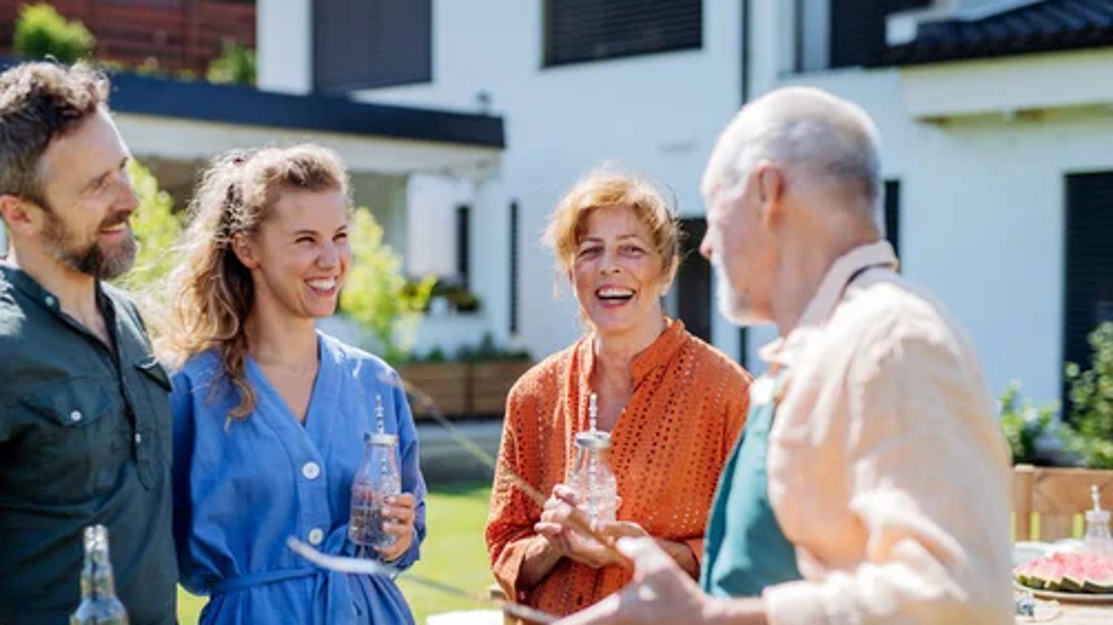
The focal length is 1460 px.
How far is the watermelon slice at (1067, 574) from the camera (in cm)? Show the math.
Opposite edges: (1068, 551), (1068, 592)
Real span ≈ 12.6 cm
Apparent span = 592 − 551 = 41 px
Depth = focal length × real span ÷ apparent span = 1460 × 12.6 ÷ 41 = 448.7 cm
